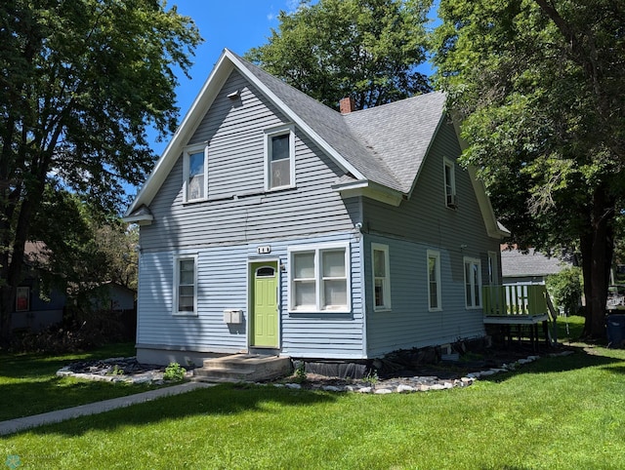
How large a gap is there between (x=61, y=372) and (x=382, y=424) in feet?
30.9

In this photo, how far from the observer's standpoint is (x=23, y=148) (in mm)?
19484

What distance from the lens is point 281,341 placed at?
11852mm

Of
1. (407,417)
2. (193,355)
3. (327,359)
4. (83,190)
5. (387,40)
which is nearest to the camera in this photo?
(407,417)

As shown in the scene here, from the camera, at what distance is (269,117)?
12.9 metres

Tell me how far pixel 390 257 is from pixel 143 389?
20.1 feet

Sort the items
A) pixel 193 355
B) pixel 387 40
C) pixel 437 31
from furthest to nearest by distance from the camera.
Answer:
pixel 387 40, pixel 437 31, pixel 193 355

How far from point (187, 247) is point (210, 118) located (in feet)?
11.9

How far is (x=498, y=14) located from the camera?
9.86 m

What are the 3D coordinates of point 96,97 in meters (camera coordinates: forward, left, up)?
(20.41, 8.79, 5.57)

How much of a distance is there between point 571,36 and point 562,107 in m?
1.94

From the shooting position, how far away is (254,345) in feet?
40.5

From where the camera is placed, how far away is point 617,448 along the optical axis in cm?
576

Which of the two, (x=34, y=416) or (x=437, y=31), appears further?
(x=437, y=31)

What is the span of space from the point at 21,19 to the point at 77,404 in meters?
12.0

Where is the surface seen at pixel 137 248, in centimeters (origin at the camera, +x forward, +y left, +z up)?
(1538, 537, -40)

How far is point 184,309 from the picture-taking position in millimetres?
13867

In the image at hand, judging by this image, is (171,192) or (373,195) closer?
(373,195)

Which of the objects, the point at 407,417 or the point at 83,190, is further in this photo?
the point at 83,190

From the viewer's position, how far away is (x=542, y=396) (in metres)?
8.59

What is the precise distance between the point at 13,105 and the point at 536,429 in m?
16.0

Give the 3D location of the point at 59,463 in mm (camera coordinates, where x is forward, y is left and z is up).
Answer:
(5652, 2851, -2576)

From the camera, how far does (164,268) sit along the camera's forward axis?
47.0ft
